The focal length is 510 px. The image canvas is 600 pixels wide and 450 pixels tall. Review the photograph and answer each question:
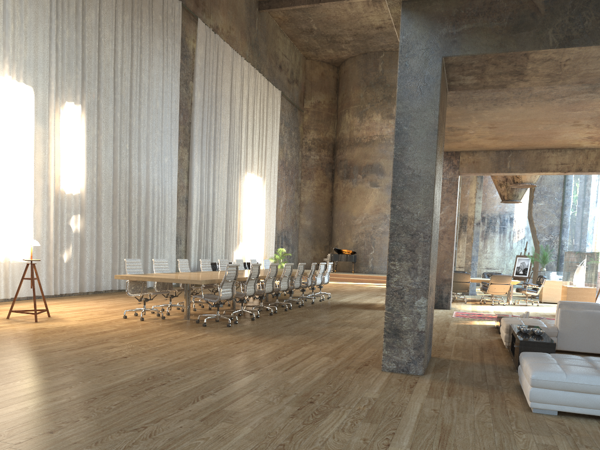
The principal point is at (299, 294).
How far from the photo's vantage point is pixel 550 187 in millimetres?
17662

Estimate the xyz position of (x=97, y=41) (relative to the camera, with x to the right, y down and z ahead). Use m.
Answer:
(-4.84, -6.06, 12.31)

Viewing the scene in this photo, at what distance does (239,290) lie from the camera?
16.3 m

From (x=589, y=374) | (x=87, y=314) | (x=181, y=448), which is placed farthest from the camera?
(x=87, y=314)

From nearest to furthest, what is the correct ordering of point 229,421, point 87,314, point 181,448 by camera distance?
point 181,448, point 229,421, point 87,314

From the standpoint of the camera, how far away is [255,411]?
398cm

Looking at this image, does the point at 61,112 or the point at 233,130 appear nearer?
the point at 61,112

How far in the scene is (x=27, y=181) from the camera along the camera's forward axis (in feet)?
35.0

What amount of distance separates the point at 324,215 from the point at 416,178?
23557 mm

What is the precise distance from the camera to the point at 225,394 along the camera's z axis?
14.5 feet

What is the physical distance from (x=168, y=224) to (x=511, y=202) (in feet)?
45.0

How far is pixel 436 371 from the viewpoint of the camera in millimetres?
5651

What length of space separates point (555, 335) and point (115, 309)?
7693 millimetres

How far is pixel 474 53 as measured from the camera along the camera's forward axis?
5087 millimetres

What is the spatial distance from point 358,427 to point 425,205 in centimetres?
263

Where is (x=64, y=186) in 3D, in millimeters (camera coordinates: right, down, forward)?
(-5309, -2451, 11620)

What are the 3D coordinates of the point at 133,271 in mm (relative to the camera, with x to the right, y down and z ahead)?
(-2892, -400, 8933)

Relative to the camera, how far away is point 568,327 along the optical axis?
23.2ft

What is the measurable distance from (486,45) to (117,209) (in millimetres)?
10569

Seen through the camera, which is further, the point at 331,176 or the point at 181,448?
the point at 331,176

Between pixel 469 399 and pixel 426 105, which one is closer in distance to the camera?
pixel 469 399

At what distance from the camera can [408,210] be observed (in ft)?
17.7

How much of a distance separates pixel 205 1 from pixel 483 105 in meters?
12.6
